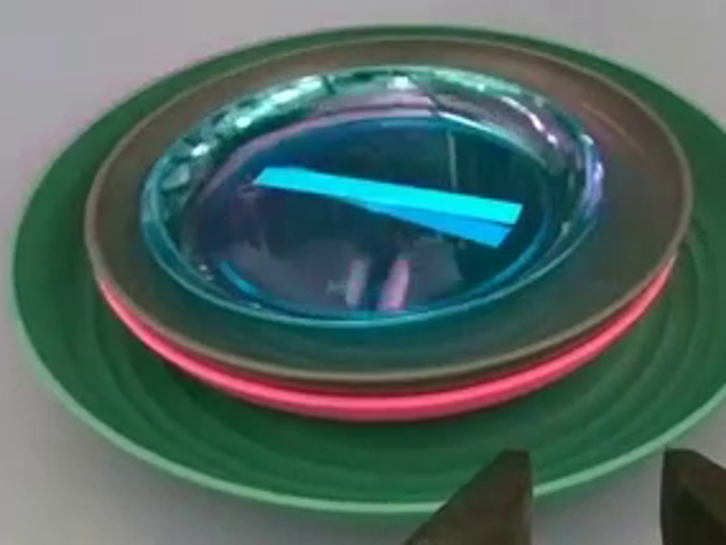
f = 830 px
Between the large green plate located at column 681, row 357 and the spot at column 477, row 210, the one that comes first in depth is the large green plate located at column 681, row 357.
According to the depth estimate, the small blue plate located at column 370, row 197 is 299 mm from the camera.
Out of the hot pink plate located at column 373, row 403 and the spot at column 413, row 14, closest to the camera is the hot pink plate located at column 373, row 403.
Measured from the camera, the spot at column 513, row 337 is 222 mm away.
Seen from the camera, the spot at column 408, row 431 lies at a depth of 227 mm.
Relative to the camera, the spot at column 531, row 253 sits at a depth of 262 mm.
